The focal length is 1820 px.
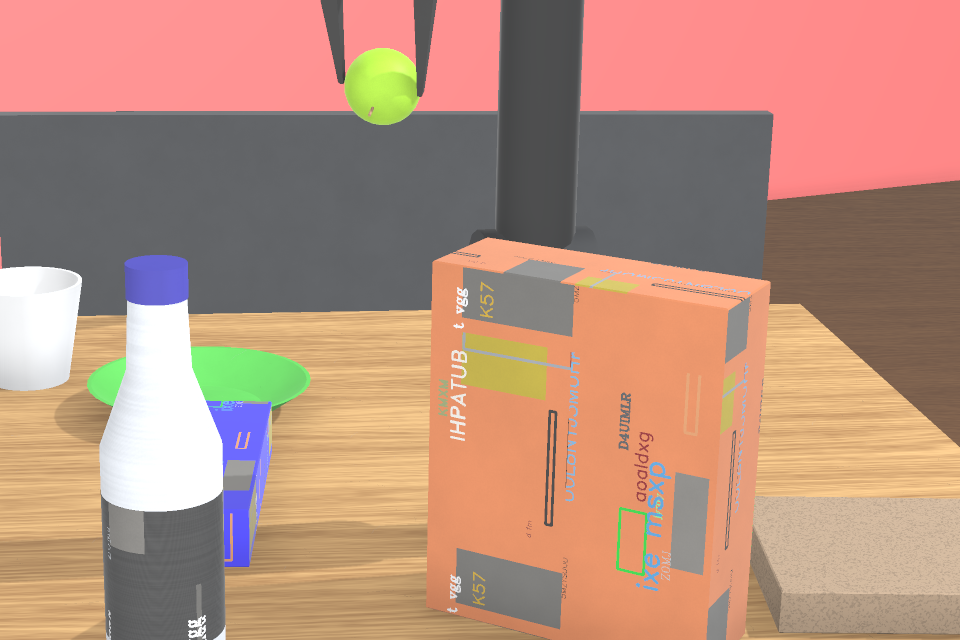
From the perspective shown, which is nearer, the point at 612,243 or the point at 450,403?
the point at 450,403

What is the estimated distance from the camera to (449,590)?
3.398 feet

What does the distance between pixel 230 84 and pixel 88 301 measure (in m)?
2.770

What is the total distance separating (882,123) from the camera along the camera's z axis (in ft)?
17.898

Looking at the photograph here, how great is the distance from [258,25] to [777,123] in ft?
5.361

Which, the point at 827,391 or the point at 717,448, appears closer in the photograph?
the point at 717,448

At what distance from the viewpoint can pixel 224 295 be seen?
1755mm

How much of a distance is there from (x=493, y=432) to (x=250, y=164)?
788mm

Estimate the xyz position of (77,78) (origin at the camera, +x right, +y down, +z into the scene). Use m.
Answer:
(-0.940, -0.564, 4.258)

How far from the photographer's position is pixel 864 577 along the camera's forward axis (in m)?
1.041

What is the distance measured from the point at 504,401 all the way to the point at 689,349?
0.376 ft

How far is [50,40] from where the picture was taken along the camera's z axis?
4.204 m

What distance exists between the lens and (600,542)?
98.0 centimetres

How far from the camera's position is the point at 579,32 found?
105.2cm

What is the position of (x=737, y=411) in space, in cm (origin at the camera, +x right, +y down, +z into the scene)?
(13.4, 4.8, 95.0)

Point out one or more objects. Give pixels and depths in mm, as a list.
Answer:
- box (592, 443): 968 mm
- cup (37, 326): 1370 mm

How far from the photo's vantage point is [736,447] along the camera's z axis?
0.958 m
